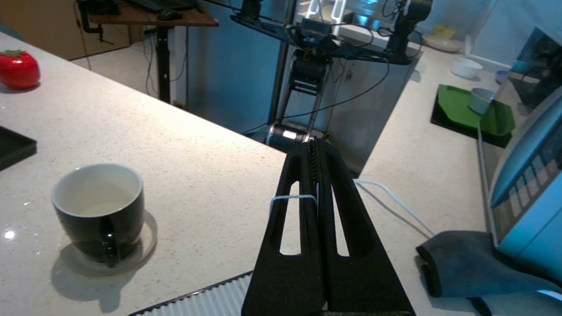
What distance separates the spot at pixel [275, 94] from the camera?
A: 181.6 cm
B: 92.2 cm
A
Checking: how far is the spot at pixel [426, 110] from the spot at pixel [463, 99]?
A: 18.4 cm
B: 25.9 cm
A
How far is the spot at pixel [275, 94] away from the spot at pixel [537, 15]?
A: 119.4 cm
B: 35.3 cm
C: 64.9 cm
A
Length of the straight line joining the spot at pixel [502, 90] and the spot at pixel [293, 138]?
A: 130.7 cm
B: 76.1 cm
B
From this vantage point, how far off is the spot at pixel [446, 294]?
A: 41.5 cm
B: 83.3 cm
A
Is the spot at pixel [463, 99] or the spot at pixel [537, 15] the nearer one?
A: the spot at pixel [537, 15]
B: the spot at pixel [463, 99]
B
